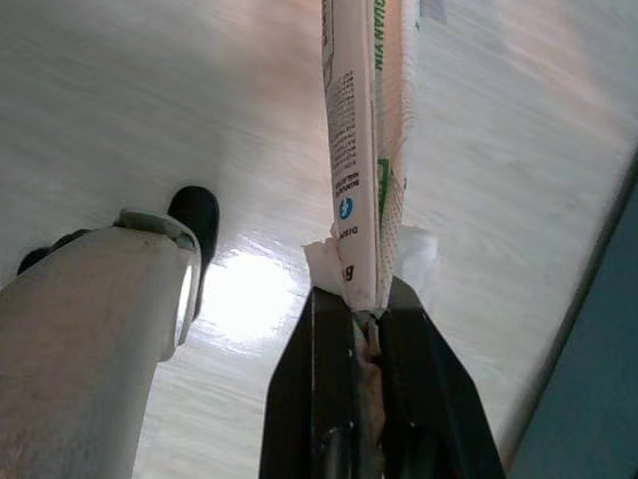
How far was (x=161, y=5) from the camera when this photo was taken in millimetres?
622

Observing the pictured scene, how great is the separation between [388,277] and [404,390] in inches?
0.81

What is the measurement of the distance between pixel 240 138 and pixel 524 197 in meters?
0.45

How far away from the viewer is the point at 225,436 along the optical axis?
2.214 feet

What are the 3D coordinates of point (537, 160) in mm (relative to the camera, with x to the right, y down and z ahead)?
(351, -127, 742)

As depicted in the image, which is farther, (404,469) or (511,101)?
(511,101)

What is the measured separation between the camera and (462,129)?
2.339 feet

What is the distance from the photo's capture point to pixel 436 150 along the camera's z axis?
705 mm

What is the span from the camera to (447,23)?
2.307ft

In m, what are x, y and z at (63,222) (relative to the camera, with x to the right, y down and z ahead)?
(-0.337, -0.023, 0.612)

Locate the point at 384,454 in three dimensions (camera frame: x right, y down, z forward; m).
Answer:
(0.010, 0.032, 0.070)

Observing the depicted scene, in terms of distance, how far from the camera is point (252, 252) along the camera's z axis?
0.65m

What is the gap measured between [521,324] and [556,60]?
1.414 ft

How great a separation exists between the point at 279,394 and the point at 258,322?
608 millimetres

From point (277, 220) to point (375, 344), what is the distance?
58.4 centimetres

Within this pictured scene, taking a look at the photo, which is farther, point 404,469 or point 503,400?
point 503,400

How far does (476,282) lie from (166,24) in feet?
1.93

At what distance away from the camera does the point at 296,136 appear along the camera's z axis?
0.65 metres

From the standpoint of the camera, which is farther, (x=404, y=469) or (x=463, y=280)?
(x=463, y=280)

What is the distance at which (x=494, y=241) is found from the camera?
2.403 feet

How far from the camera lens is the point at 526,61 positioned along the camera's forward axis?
0.73 m
